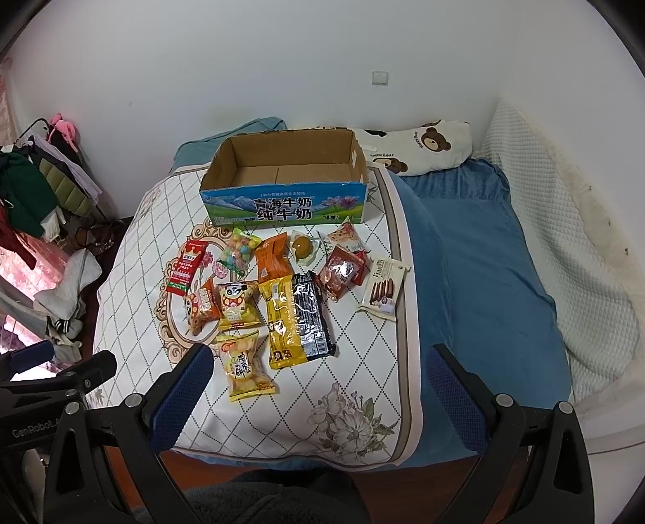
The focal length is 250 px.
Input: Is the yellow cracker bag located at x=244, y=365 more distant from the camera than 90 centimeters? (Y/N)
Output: N
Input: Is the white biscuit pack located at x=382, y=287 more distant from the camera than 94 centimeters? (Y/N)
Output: N
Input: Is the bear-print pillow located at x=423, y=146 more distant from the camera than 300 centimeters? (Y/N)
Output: N
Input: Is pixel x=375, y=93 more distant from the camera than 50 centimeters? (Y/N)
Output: Y
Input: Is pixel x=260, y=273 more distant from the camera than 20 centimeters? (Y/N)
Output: Y
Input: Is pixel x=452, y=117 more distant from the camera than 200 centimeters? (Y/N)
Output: N
